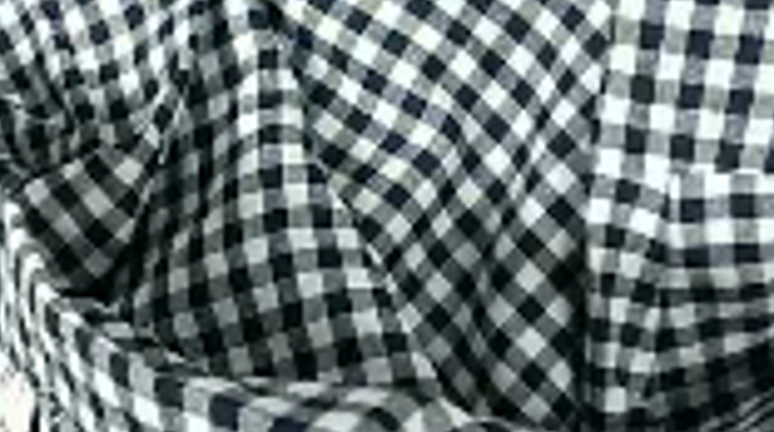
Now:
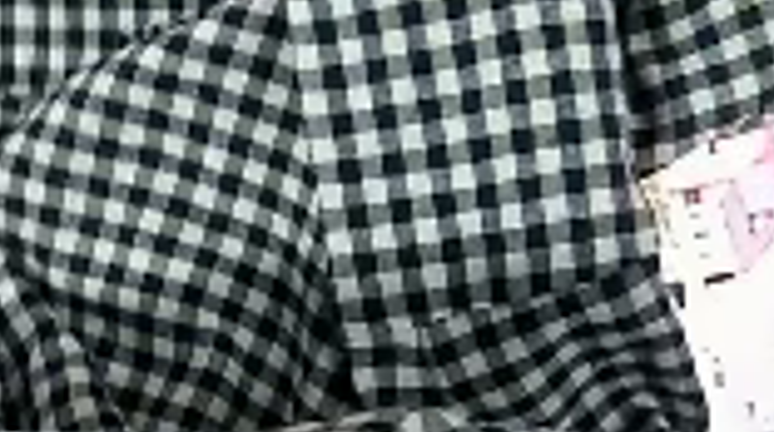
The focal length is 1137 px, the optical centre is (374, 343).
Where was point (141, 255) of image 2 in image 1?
[395, 8]
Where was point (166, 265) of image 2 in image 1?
[418, 27]
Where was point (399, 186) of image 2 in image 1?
[714, 15]
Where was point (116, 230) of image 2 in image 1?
out of view
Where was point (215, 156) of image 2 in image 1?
out of view
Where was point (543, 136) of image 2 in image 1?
out of view
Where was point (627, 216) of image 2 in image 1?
out of view
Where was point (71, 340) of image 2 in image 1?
[291, 77]
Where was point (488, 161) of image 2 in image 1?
out of view
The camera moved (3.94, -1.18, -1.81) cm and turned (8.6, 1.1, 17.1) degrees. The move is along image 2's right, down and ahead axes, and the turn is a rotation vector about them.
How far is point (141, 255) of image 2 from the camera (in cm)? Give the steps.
In image 1: (395, 8)
Lens distortion: small
With the camera's turn undone = (395, 8) rotated by (-8.6, -1.1, -17.1) degrees = (302, 196)
Parallax in x = 302 - 141 = 161 px
Pixels from centre = 302 - 374 = -72 px
Depth = (focal length * move right - pixels from centre * move ahead) / parallax = (1137 * 3.94 - (-72) * (-1.81)) / 161 = (4479.78 - 130.32) / 161 = 4349.46 / 161 = 27.0 cm
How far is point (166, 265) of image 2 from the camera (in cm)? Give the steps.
In image 1: (418, 27)
Lens distortion: small
With the camera's turn undone = (418, 27) rotated by (-8.6, -1.1, -17.1) degrees = (328, 207)
Parallax in x = 328 - 166 = 162 px
Pixels from centre = 328 - 374 = -46 px
Depth = (focal length * move right - pixels from centre * move ahead) / parallax = (1137 * 3.94 - (-46) * (-1.81)) / 162 = (4479.78 - 83.26) / 162 = 4396.52 / 162 = 27.1 cm
